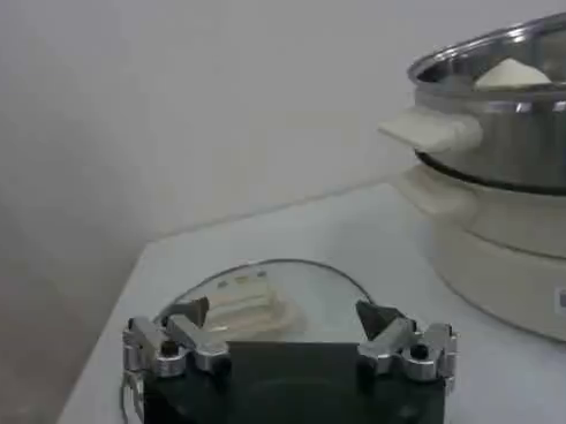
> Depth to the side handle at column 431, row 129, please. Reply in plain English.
The depth is 0.294 m.
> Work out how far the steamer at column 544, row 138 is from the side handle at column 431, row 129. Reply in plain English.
About 0.072 m.
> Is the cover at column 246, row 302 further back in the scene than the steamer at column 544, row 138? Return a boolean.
True
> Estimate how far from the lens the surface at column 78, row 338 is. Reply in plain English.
Roughly 0.833 m from the viewpoint.
